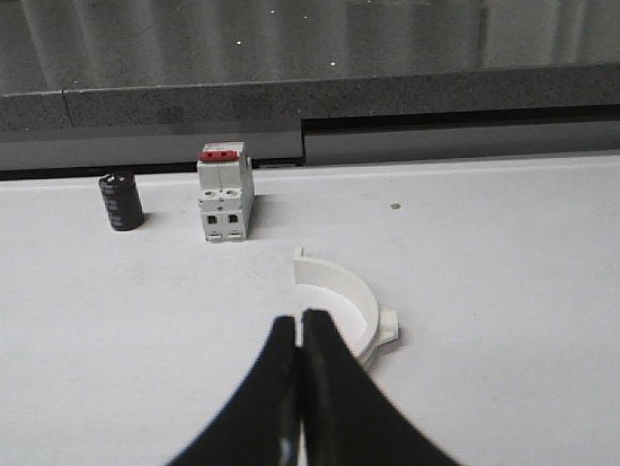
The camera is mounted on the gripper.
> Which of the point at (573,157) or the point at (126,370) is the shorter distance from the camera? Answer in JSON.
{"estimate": "point at (126,370)"}
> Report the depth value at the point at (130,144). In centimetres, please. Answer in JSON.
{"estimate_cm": 56.9}
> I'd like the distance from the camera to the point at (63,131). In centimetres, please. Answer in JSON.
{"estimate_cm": 56.1}
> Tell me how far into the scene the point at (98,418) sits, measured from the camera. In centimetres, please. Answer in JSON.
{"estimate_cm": 32.2}
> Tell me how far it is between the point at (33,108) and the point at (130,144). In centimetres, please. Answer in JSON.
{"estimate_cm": 9.6}
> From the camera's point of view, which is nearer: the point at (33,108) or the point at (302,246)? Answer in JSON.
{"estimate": "point at (302,246)"}
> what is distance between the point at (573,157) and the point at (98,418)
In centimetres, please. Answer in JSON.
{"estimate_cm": 48.5}
